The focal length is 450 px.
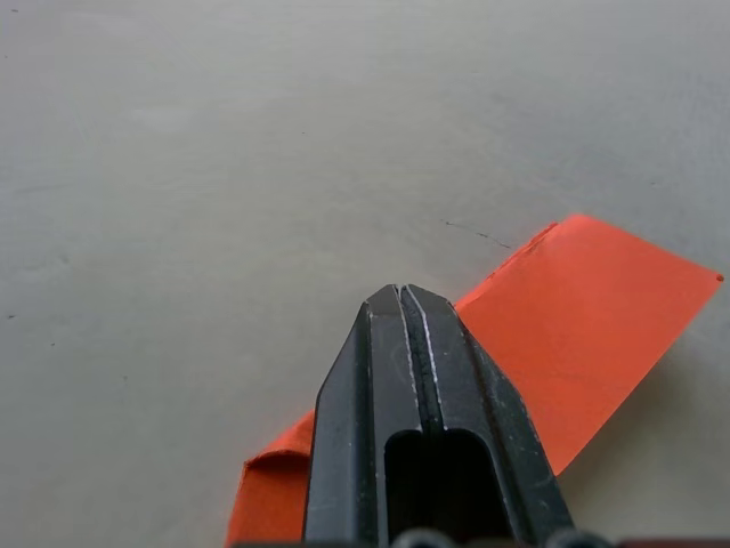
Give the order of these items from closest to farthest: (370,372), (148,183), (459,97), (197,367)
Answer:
1. (370,372)
2. (197,367)
3. (148,183)
4. (459,97)

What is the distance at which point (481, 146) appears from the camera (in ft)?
0.485

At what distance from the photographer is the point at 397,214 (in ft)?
0.411

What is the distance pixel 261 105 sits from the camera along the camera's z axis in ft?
0.444

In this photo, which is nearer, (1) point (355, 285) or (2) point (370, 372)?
(2) point (370, 372)

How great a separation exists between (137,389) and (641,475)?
10.3cm

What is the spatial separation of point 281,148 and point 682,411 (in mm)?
120

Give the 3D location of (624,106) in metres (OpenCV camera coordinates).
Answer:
(0.107, -0.066, 0.181)

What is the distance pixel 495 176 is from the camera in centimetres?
14.1

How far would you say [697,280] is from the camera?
0.361 ft

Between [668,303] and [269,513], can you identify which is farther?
[668,303]

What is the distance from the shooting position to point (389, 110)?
0.147 metres

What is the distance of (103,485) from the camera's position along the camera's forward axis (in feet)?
0.254

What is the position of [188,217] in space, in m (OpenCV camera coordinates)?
(-0.043, -0.013, 0.113)

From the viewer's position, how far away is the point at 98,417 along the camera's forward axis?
85 millimetres

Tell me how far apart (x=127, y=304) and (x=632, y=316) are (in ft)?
0.376

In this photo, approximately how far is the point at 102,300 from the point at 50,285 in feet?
0.039

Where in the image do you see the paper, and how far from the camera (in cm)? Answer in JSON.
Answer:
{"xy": [589, 324], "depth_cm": 10.1}
